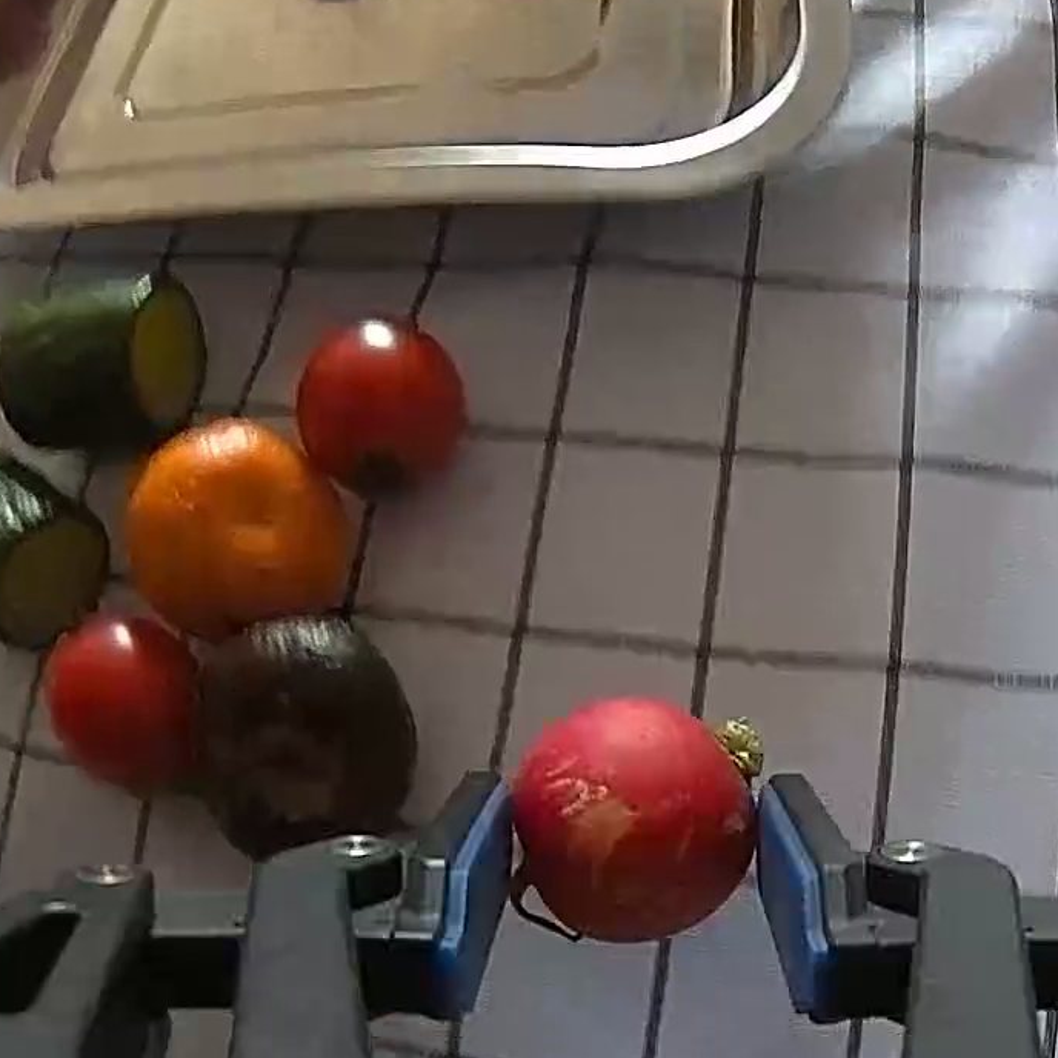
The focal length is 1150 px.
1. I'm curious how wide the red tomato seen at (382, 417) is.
0.033 m or so.
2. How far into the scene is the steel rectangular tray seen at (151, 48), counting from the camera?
Maybe 0.293 m.
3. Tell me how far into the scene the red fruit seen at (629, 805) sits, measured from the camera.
About 0.134 m from the camera.
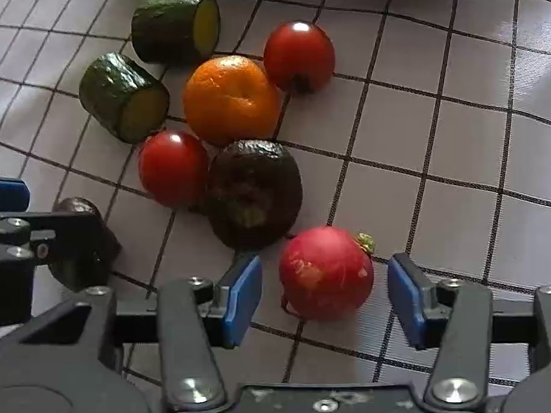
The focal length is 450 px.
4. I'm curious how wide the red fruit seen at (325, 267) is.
0.034 m or so.
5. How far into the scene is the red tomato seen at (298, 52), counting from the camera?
Maybe 0.191 m.
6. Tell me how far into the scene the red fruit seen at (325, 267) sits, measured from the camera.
About 0.153 m from the camera.
